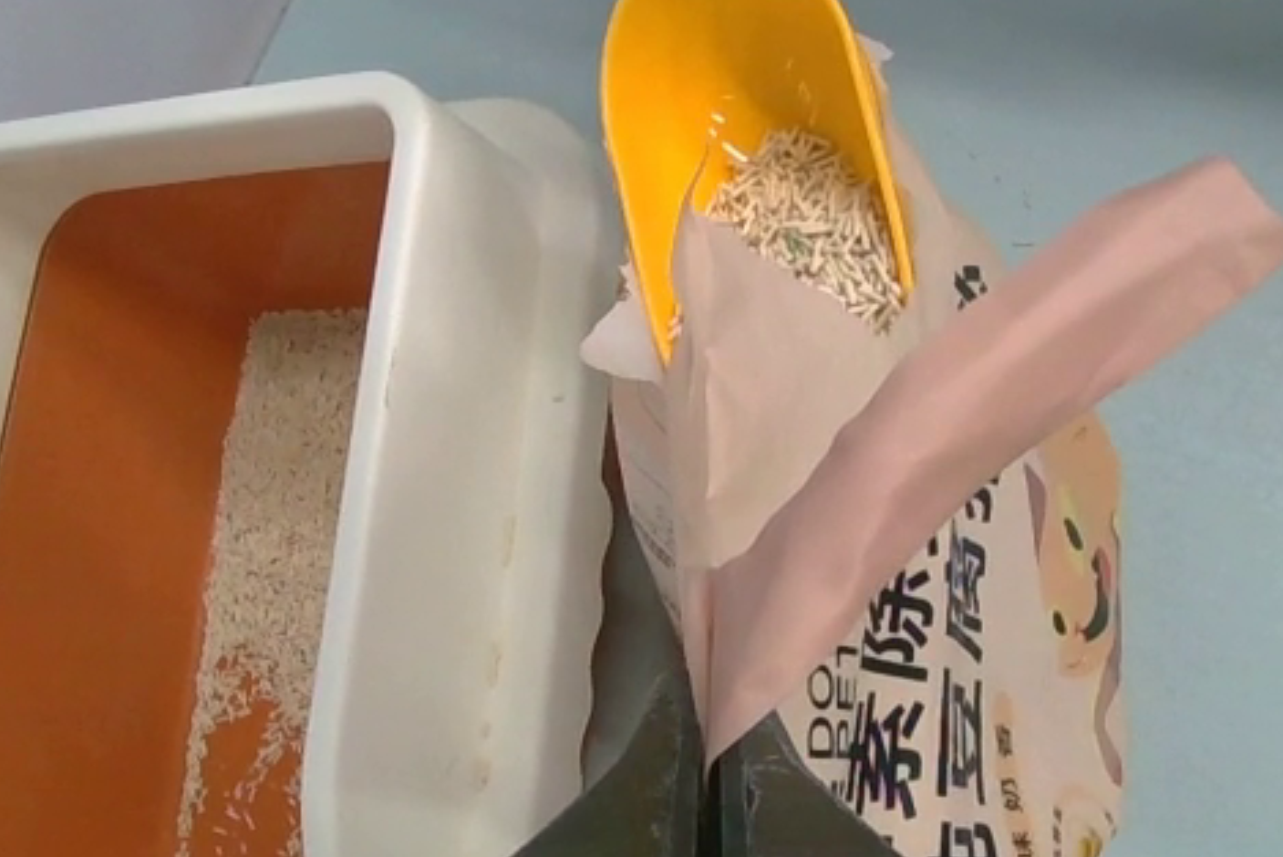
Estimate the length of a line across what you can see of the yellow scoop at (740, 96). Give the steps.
Actual size ≈ 5.3 cm
Edge pixels: (605, 127), (869, 67)
Apparent size = √((869 − 605)² + (127 − 67)²) = 271 px
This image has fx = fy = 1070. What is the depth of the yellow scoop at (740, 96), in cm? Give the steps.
Distance = focal length × actual size ÷ apparent size = 1070 × 5.3 ÷ 271 = 20.9 cm
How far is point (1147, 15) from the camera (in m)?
0.408
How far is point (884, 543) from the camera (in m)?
0.109
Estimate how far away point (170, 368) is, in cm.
49.7
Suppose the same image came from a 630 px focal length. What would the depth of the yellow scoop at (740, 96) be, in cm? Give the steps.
Distance = focal length × actual size ÷ apparent size = 630 × 5.3 ÷ 271 = 12.3 cm
